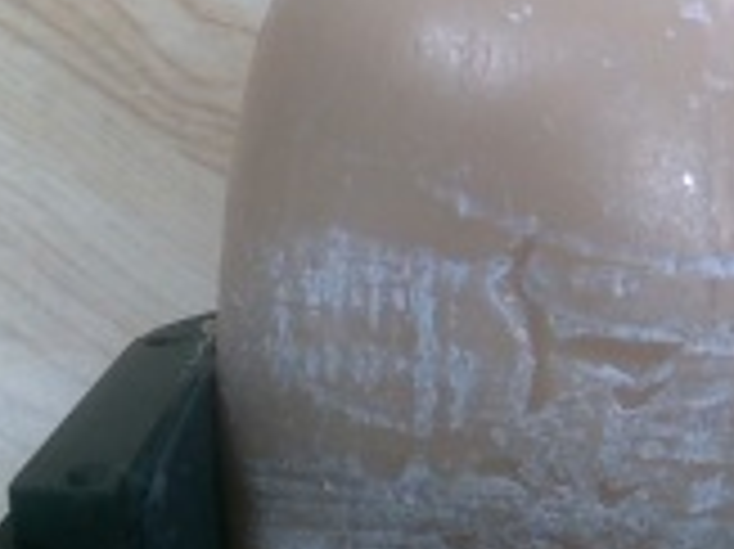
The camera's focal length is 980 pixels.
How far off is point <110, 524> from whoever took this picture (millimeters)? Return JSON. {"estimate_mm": 65}
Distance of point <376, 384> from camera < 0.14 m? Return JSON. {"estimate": true}
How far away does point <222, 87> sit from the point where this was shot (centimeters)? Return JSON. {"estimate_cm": 14.8}
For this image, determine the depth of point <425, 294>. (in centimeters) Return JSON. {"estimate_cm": 6.4}
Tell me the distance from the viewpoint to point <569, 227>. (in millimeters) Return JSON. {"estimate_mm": 60}
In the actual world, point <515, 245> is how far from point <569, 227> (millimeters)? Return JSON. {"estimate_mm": 4}
